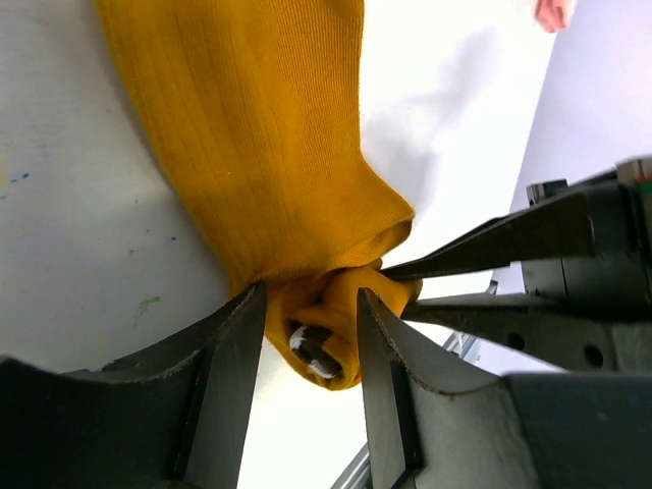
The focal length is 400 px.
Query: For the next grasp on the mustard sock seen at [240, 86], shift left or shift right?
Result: left
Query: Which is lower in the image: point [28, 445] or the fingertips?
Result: point [28, 445]
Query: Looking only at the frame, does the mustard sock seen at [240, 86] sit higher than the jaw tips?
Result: yes
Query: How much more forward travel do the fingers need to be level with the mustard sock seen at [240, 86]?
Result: 2.8 cm
